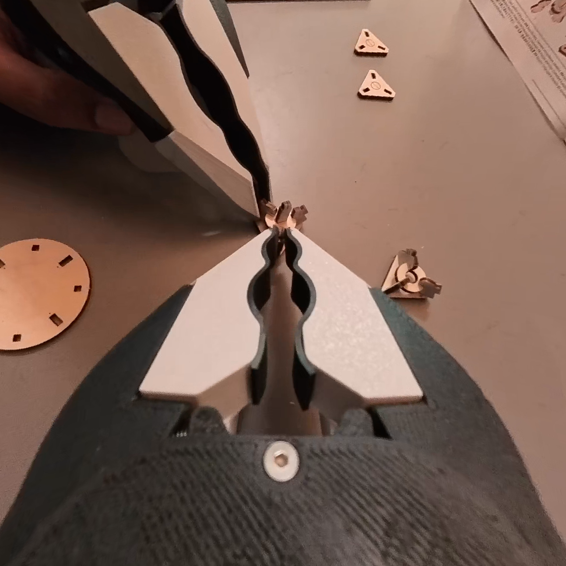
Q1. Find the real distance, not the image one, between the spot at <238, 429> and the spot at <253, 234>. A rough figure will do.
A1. 10 cm

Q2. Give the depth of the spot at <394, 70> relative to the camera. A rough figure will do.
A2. 22 cm

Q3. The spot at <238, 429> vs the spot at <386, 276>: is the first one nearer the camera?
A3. yes

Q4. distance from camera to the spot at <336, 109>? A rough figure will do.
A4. 20 cm

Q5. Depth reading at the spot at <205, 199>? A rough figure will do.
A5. 17 cm

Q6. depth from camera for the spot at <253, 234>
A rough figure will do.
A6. 17 cm

